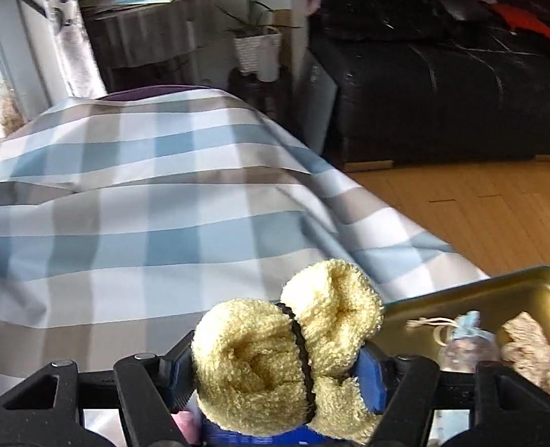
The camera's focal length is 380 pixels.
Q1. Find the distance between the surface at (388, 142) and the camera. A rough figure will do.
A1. Approximately 104 cm.

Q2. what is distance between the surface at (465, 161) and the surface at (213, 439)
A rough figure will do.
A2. Approximately 123 cm.

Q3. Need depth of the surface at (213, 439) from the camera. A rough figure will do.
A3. Approximately 23 cm.

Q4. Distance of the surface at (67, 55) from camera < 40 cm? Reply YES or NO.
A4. NO.

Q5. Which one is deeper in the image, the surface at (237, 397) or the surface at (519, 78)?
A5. The surface at (519, 78).

